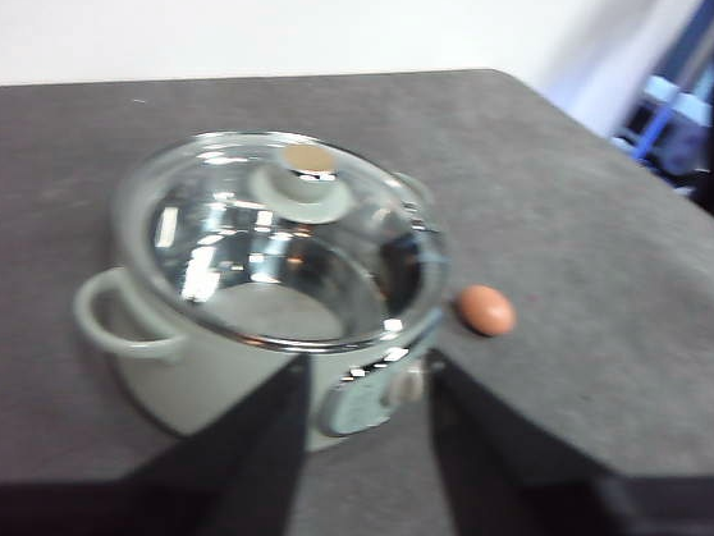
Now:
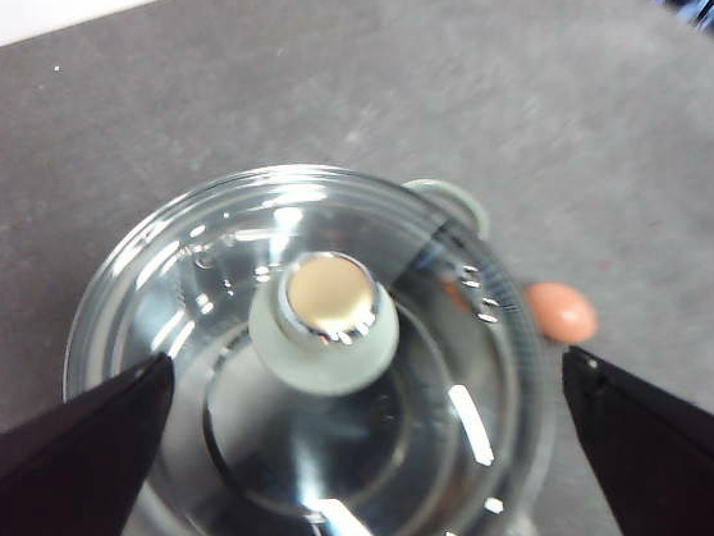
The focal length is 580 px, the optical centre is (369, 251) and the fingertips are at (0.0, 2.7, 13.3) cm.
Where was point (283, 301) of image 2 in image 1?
[278, 157]
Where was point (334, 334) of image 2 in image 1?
[306, 174]
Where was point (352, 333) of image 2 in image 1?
[316, 177]
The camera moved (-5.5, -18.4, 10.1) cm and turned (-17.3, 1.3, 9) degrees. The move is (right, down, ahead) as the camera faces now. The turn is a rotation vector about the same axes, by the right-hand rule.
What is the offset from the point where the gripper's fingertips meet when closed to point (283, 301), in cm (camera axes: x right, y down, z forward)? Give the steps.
In image 1: (278, 157)
Lens distortion: small
Without the rotation = (278, 157) rotated by (17.3, -1.3, -9) degrees = (225, -19)
Parallax in y = -19 - 301 = -320 px
Pixels from centre = -19 - 251 = -270 px
Depth = (focal length × move down - pixels from centre × move ahead) / parallax = (580 × (-18.4) - (-270) × 10.1) / (-320) = (-10672 - (-2727)) / (-320) = -7945 / (-320) = 24.8 cm
Right of the camera = (x - centre x) × depth / focal length = (283 - 369) × 24.8 / 580 = -3.7 cm
Down from the camera = (y - centre y) × depth / focal length = (301 - 251) × 24.8 / 580 = 2.1 cm
From the fingertips = (right, down, depth) - fingertips = (-3.7, 2.1, 24.8) - (0.0, 2.7, 13.3) = (-3.7, -0.6, 11.5) cm
Between the fingers? no
